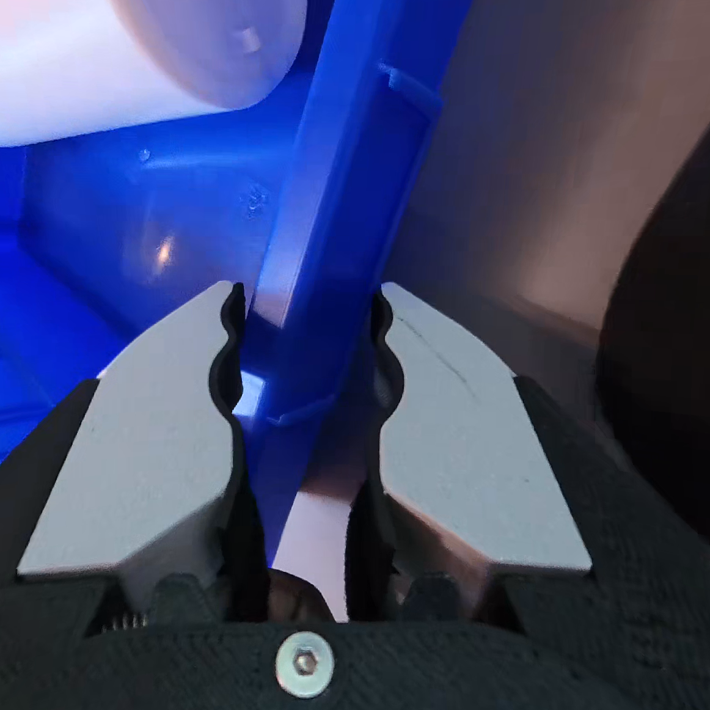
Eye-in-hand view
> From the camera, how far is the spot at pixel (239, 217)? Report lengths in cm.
17.6cm
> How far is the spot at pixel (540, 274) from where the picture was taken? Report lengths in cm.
12.4cm
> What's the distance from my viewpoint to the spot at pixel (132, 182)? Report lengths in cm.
21.4cm
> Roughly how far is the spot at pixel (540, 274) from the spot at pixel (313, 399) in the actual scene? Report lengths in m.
0.064m
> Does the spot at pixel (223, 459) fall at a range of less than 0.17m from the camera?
yes
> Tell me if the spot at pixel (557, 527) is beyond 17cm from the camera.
no
